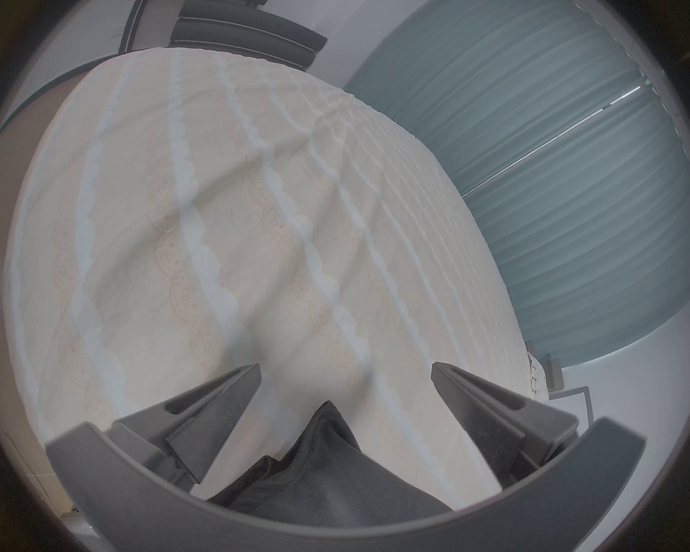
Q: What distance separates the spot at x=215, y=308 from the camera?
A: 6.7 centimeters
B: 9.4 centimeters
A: B
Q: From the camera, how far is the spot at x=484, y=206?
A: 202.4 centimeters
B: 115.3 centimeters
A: B
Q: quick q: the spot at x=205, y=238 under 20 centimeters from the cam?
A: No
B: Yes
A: B
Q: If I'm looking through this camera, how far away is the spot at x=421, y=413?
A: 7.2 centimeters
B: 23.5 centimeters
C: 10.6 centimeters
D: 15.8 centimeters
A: D
